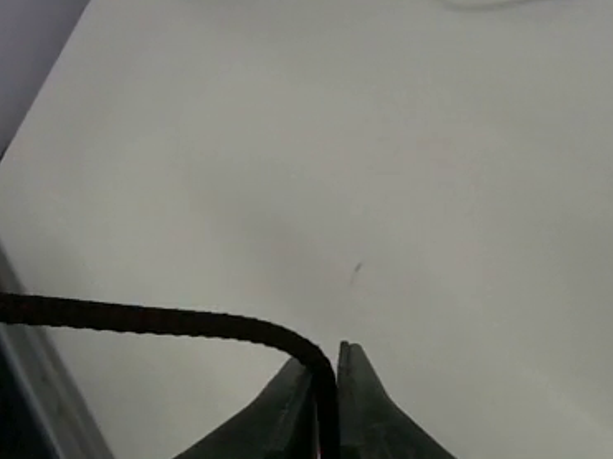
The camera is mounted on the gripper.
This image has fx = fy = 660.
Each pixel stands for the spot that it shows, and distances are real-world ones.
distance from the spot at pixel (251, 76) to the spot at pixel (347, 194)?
approx. 12.6 centimeters
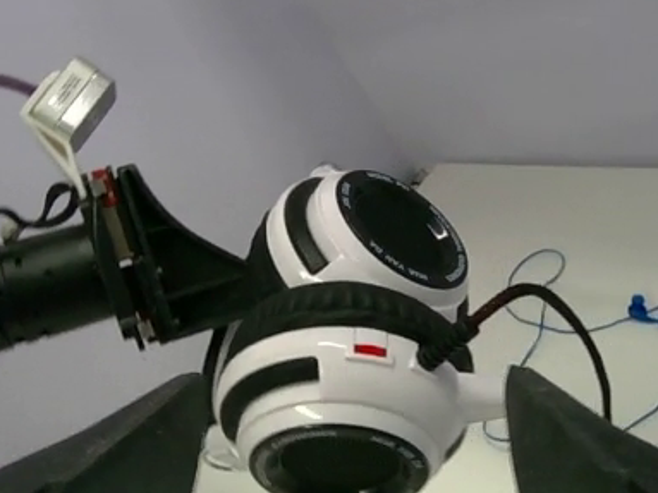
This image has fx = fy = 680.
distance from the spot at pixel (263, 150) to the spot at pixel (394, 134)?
approx. 21.9 centimeters
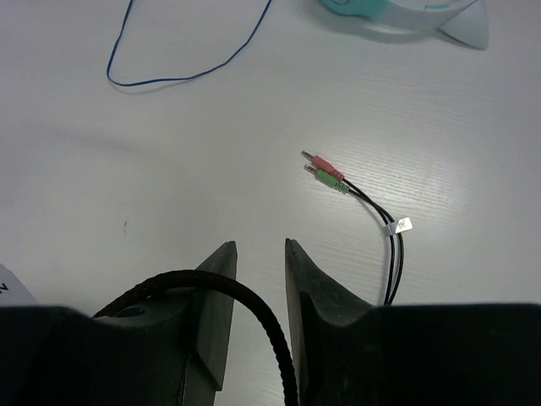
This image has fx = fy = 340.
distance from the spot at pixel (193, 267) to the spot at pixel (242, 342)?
approx. 8.2 centimeters
